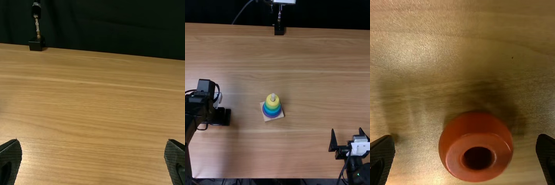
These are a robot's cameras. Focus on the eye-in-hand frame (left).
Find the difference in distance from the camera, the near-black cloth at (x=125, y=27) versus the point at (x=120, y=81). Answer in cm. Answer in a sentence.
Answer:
Measured from the camera, the near-black cloth at (x=125, y=27) sits behind the point at (x=120, y=81) by 20.3 centimeters.
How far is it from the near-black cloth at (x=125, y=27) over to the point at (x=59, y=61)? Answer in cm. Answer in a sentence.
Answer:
distance from the near-black cloth at (x=125, y=27) to the point at (x=59, y=61) is roughly 33.2 centimeters
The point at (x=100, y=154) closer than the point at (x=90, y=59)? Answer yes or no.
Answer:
Yes
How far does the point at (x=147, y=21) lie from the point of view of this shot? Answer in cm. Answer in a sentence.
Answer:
The z-distance from the camera to the point at (x=147, y=21) is 61.1 centimeters.
